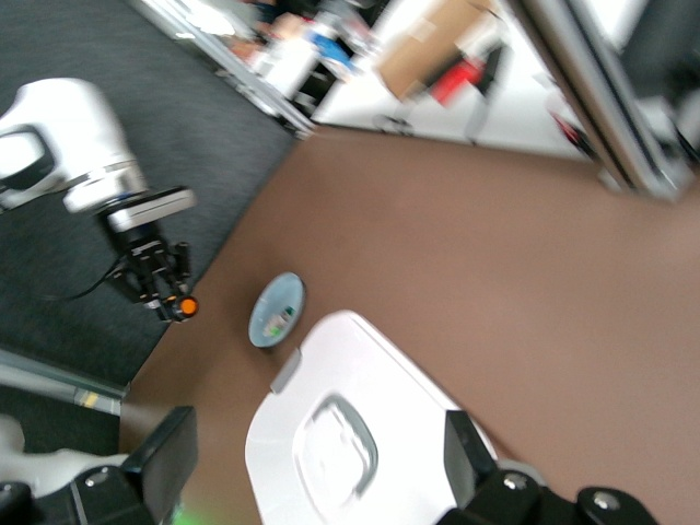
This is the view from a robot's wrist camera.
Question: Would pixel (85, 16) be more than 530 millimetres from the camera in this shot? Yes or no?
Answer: yes

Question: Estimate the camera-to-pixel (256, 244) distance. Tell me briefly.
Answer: The camera is 1308 millimetres from pixel (256, 244).

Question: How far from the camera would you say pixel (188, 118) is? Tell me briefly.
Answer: It's roughly 1400 millimetres from the lens.

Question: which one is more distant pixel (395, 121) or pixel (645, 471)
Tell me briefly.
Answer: It would be pixel (395, 121).

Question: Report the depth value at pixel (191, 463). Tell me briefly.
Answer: Looks like 147 millimetres.

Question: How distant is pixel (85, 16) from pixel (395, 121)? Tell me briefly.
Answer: My estimate is 960 millimetres.

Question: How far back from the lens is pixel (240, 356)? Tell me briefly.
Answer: Maybe 1020 millimetres.

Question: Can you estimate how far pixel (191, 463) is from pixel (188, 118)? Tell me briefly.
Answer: It's about 1455 millimetres.

